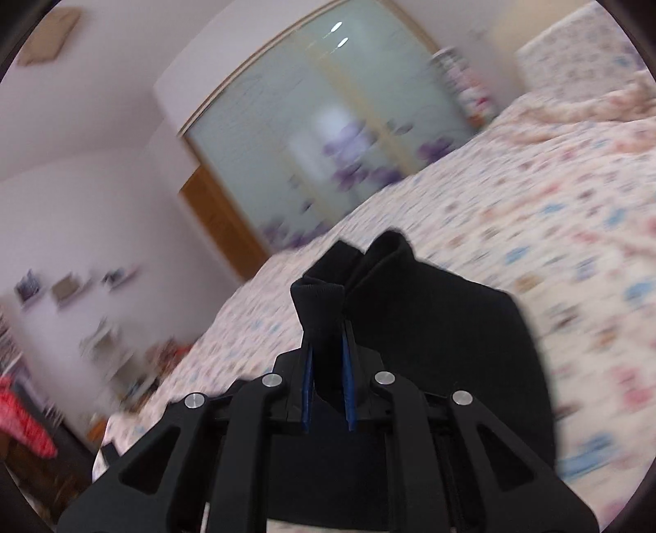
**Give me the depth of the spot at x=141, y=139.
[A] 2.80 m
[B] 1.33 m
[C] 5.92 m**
[A] 2.80 m

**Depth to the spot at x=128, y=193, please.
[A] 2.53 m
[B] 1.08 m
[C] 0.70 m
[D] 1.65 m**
[A] 2.53 m

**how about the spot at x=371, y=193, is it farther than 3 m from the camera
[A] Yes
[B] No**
[B] No

